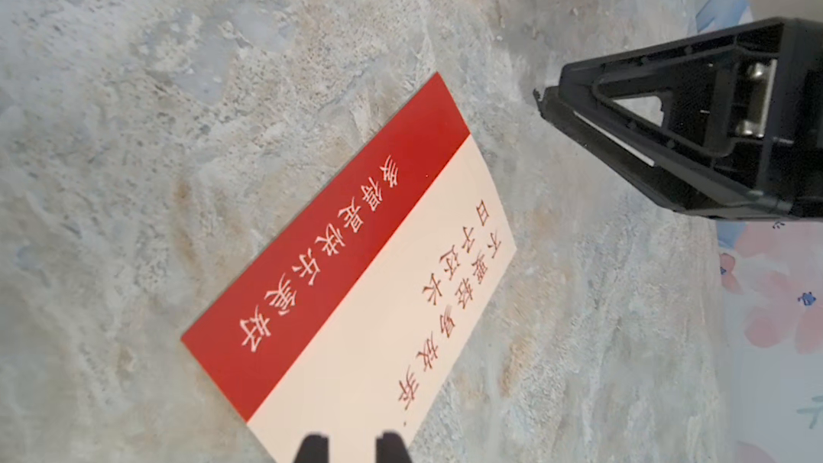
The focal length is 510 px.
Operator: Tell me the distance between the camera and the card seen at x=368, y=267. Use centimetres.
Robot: 18.5
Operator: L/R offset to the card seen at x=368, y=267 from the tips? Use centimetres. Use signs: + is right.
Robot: 0.5
